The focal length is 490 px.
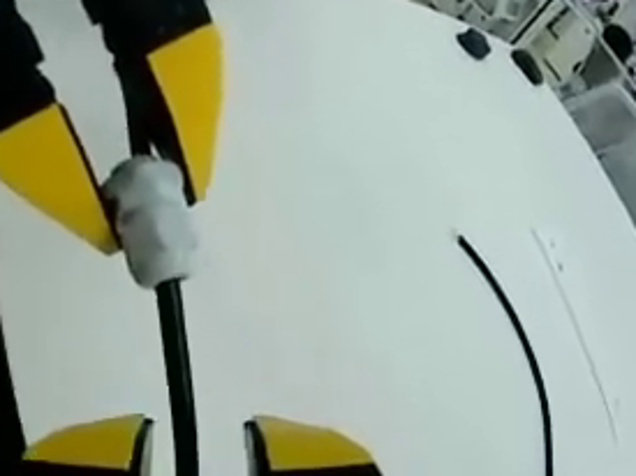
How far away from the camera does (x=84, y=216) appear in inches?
4.20

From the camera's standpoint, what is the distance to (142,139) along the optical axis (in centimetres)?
12.1

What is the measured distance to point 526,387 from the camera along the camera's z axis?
414 millimetres

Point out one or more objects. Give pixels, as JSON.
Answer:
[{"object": "thin black cable", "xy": [172, 338]}]

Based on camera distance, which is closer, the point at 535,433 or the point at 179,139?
the point at 179,139

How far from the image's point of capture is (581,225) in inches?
28.05

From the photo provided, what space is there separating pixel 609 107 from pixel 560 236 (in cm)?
79.3

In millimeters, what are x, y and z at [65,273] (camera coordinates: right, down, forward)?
(-130, 20, 229)

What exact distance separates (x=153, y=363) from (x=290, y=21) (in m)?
0.407

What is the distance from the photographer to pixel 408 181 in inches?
18.02

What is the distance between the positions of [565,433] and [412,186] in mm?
297

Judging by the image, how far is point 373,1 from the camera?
690mm

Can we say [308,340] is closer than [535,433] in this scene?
Yes

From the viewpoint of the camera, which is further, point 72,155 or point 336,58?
point 336,58

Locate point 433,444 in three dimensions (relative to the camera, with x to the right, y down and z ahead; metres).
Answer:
(0.087, 0.144, 0.317)

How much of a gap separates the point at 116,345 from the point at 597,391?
53.7 cm

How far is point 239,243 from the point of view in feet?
1.006

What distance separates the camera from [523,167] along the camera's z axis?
2.185ft
